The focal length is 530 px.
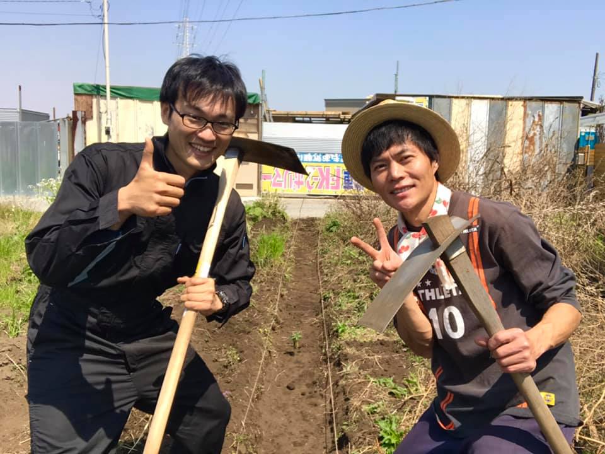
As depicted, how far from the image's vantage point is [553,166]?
6441 millimetres

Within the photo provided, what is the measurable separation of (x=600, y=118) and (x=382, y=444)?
11647mm

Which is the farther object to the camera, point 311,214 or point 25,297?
point 311,214

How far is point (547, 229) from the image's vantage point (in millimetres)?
5426

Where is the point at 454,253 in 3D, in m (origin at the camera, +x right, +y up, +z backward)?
(0.45, -0.08, -1.57)

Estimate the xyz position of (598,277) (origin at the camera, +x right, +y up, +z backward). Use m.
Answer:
(3.02, -0.52, -5.43)

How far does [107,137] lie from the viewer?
1659 centimetres

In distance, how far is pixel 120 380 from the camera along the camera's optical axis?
93.0 inches

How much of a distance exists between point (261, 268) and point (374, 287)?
1907 millimetres

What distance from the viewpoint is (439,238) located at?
5.00ft

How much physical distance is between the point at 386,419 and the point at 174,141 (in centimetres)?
231

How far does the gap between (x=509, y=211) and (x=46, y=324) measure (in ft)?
6.20

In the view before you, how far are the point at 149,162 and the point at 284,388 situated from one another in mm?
3261

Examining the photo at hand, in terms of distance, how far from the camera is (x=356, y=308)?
19.6 feet

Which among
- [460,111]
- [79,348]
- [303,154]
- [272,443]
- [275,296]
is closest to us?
[79,348]

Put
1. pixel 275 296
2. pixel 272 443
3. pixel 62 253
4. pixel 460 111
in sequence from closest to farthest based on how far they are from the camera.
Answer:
pixel 62 253 → pixel 272 443 → pixel 275 296 → pixel 460 111

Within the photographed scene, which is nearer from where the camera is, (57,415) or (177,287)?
(57,415)

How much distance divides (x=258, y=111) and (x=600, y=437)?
16.0 meters

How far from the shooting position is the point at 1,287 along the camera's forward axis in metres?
6.19

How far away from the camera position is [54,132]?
16125 millimetres

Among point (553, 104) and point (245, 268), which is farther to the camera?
point (553, 104)

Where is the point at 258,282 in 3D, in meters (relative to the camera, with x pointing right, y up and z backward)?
(-0.61, -0.76, -7.29)

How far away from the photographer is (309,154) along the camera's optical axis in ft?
60.5
